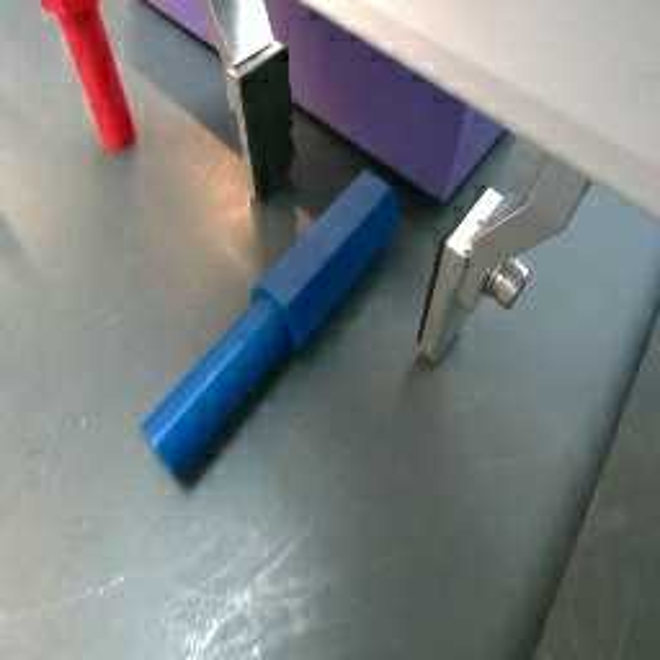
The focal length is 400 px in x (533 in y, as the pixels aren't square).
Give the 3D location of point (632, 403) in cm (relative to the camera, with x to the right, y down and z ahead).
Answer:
(9.0, 1.6, 11.6)

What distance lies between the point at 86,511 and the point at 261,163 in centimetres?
11.3

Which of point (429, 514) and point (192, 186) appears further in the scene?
point (192, 186)

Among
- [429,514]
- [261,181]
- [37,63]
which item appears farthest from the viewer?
[37,63]

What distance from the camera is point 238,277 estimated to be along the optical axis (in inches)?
5.89

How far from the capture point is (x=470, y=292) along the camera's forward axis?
114 millimetres

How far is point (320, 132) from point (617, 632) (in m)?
0.171

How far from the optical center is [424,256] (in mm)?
156

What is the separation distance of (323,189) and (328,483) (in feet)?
0.317

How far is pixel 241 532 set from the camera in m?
0.109

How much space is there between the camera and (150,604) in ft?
0.330

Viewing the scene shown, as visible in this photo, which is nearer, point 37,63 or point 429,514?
point 429,514

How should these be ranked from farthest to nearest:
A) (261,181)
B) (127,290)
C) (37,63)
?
(37,63)
(261,181)
(127,290)

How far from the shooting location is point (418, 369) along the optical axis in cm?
13.3

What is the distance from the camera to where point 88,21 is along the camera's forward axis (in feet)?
0.492

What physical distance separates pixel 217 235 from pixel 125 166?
56 mm

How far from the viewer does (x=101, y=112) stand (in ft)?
0.561

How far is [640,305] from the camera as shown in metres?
0.147

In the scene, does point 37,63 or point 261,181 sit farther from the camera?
point 37,63

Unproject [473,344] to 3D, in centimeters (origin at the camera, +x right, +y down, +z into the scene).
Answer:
(5.2, 0.4, 13.8)

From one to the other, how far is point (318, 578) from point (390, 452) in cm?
3.4

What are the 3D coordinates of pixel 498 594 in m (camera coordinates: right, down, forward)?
(0.046, 0.051, 0.103)

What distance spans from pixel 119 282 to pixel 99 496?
0.061m
